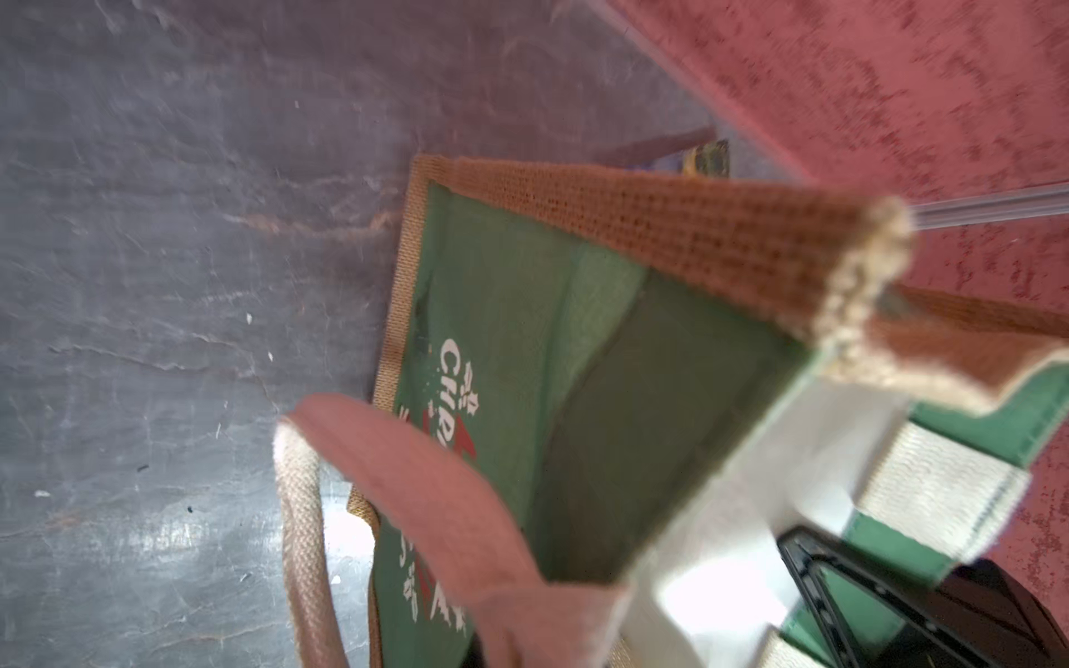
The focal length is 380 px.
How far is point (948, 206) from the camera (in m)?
0.628
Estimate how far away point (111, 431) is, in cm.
23.8
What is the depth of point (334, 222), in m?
0.292
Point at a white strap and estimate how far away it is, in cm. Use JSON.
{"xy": [941, 492], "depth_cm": 14.8}
